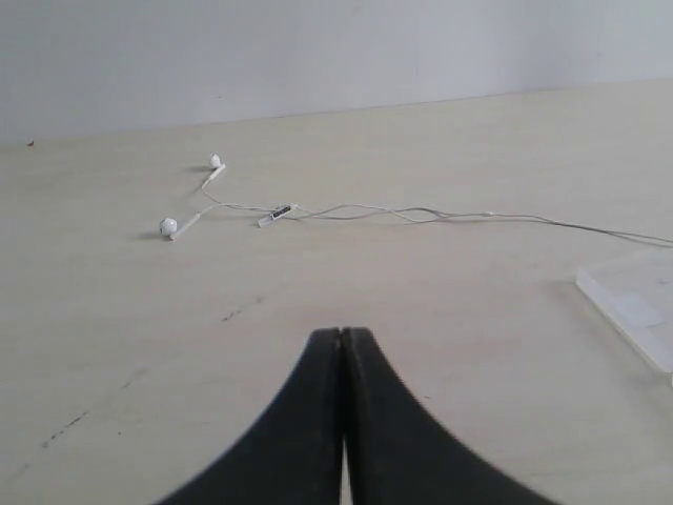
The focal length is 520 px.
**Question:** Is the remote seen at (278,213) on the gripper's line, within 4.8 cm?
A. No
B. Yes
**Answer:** A

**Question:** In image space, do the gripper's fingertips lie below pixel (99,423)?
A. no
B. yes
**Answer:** A

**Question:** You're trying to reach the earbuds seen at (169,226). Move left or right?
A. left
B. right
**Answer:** A

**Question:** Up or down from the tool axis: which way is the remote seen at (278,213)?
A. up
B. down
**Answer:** B

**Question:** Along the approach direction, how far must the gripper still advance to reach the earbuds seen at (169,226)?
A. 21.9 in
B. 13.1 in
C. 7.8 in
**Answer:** B

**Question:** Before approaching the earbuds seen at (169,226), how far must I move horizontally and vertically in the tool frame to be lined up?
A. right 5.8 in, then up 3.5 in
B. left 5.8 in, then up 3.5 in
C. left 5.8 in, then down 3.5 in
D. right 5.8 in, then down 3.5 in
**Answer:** C

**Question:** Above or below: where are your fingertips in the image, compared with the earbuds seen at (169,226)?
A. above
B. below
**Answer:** B

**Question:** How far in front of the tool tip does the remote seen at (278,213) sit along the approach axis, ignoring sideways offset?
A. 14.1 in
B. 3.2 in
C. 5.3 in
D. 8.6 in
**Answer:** A

